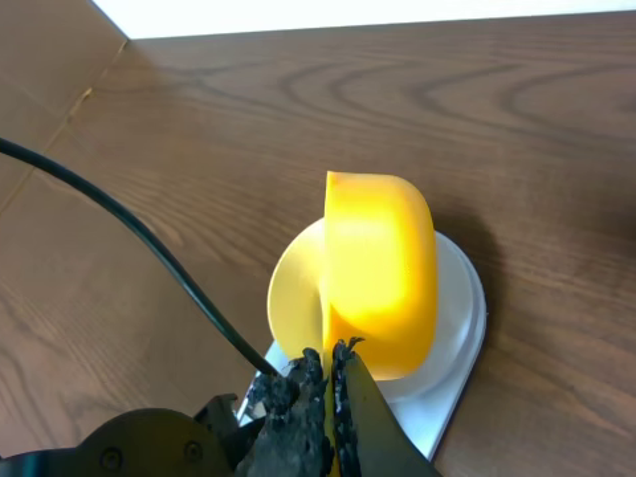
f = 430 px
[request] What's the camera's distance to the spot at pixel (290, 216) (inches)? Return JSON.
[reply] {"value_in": 18.0}
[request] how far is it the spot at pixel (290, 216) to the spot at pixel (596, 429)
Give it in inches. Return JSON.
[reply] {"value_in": 12.3}
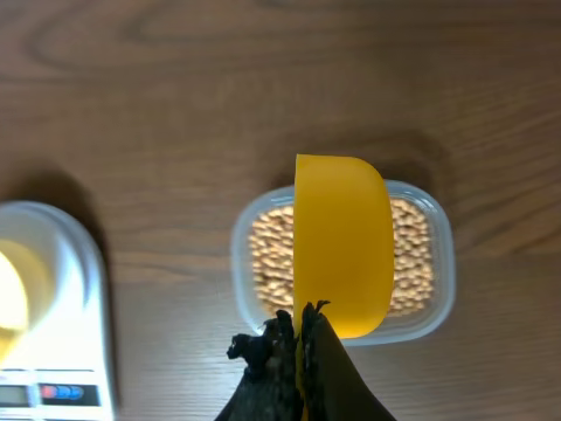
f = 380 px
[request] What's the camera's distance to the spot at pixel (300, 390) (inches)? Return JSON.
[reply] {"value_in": 2.6}
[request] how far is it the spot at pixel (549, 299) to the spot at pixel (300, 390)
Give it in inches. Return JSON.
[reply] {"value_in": 14.0}
